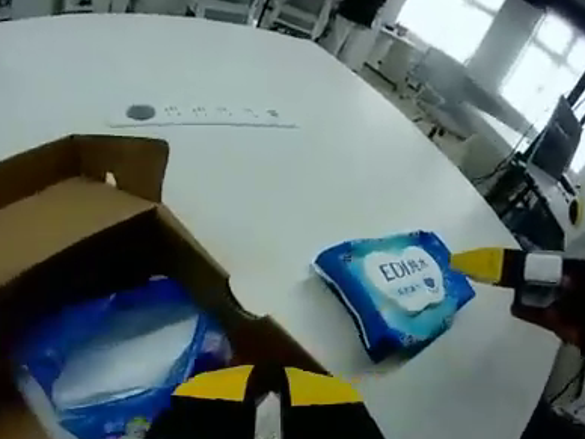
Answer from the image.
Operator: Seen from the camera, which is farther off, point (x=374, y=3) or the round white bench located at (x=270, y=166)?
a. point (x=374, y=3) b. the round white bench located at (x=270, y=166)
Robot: a
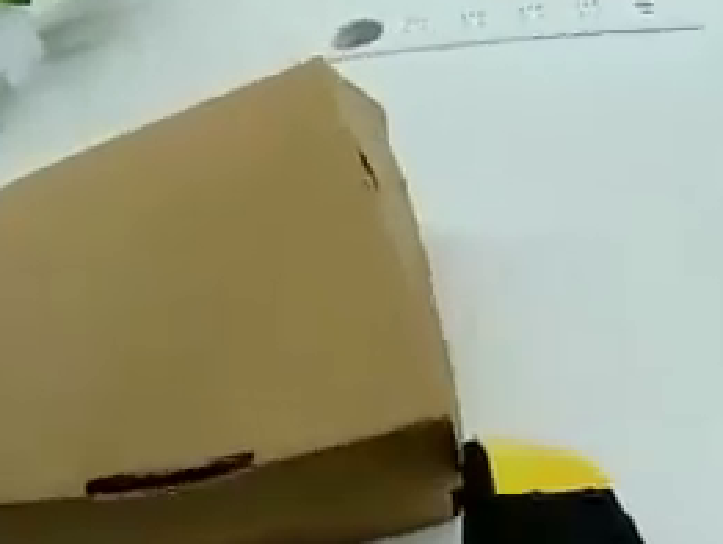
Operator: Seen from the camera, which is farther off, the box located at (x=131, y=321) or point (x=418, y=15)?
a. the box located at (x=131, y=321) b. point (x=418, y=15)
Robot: b
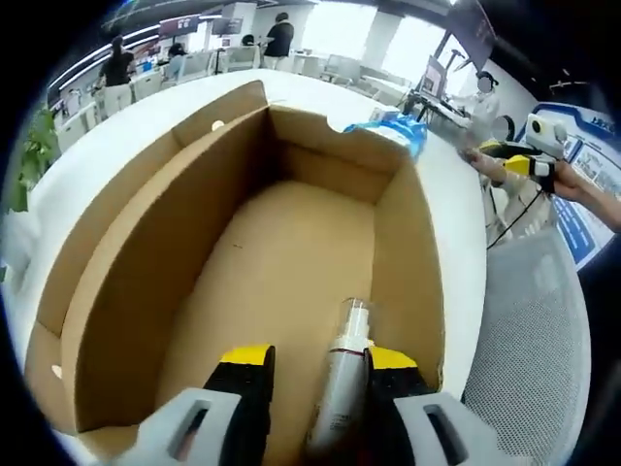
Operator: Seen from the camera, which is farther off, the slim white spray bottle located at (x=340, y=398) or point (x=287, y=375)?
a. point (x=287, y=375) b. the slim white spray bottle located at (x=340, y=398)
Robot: a
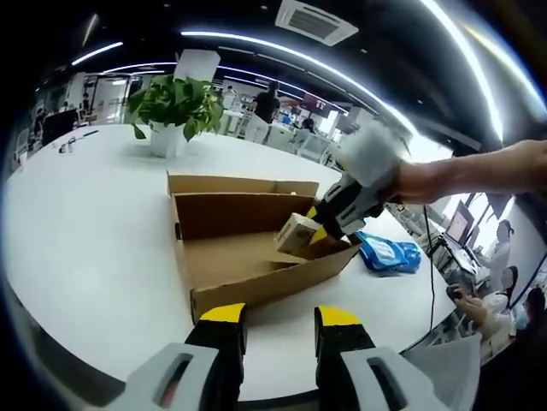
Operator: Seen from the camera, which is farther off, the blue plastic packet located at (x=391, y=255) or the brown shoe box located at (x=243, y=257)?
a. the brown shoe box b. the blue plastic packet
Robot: b
